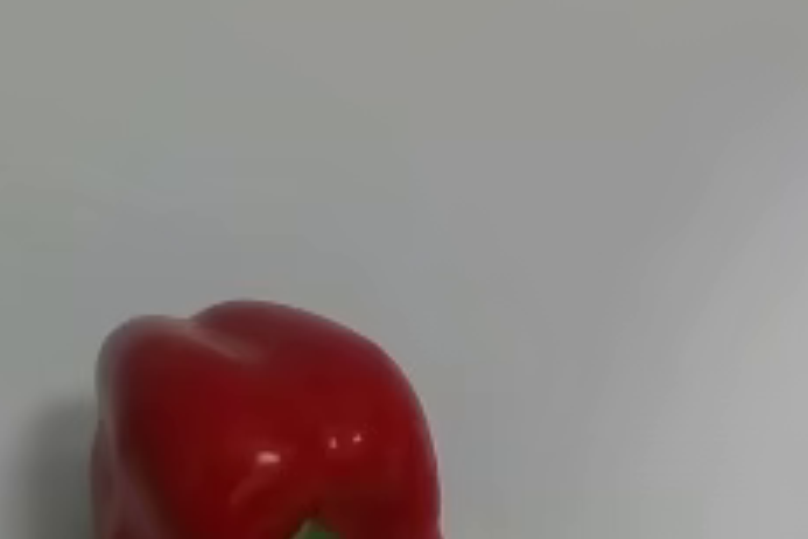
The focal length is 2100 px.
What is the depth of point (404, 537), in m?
0.439
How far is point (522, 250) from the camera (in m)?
0.550
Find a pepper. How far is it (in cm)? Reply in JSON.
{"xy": [267, 498], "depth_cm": 42.4}
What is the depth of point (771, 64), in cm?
60.3
